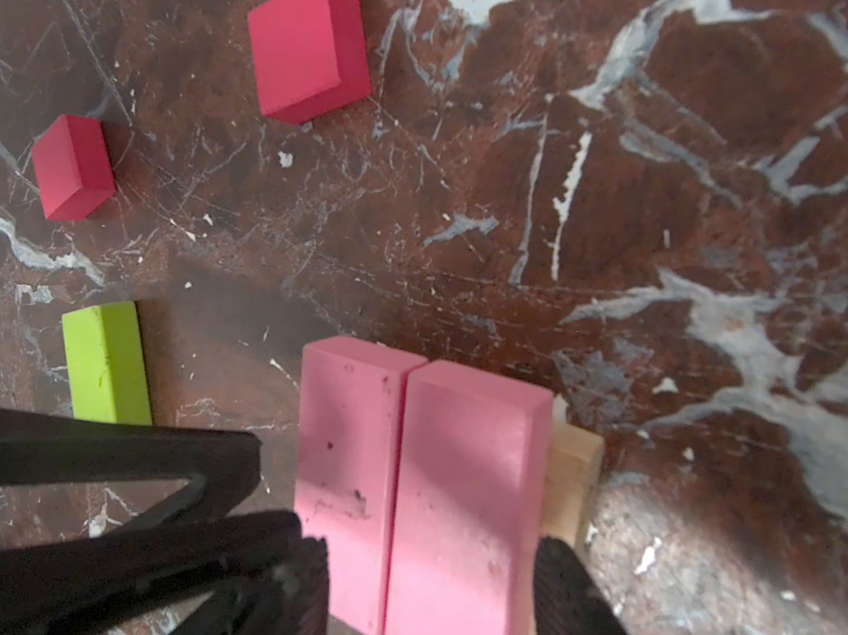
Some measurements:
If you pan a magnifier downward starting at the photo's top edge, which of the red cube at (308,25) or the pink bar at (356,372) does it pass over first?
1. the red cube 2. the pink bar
1
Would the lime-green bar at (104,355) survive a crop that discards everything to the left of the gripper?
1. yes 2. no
2
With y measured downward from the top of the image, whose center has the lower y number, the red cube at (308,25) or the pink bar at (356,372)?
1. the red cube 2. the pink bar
1
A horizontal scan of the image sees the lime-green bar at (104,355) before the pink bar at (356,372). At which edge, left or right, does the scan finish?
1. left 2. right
2
